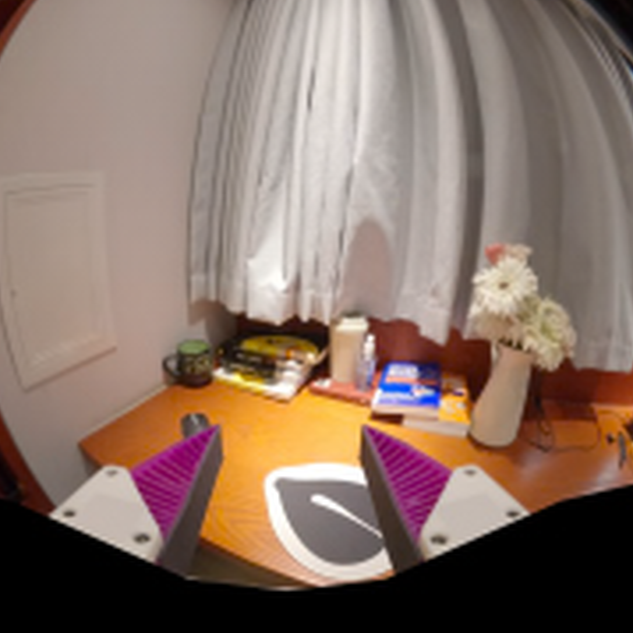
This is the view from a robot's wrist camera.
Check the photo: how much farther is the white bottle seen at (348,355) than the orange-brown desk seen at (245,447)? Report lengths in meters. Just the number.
0.181
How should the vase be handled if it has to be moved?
Grip it gently but firmly around its body and keep it upright so it doesn't tip over or damage the flowers.
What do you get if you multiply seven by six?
Seven multiplied by six is 42.
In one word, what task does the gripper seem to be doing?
Grasping
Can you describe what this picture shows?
A two-fingered gripper with purple ridged pads is held over a wooden desk with a leaf-shaped mat, books, a mug, bottles and a vase of flowers, in front of a pale curtain.
